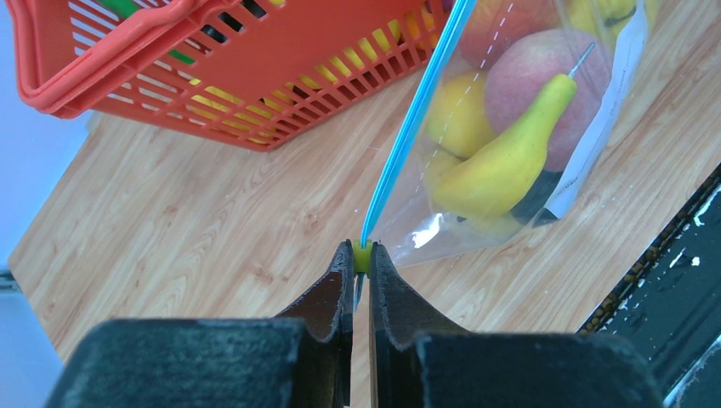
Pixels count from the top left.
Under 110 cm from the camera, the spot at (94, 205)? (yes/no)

yes

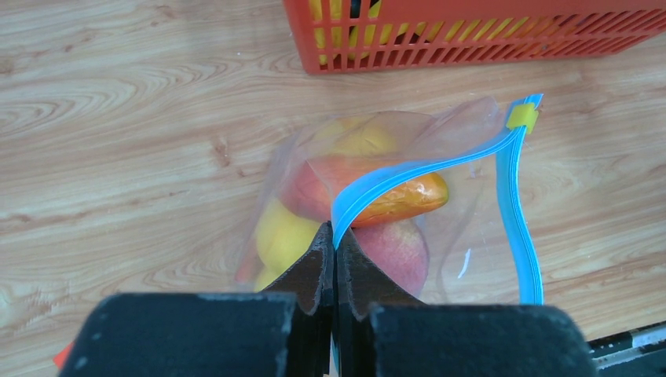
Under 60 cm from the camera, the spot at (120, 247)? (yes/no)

yes

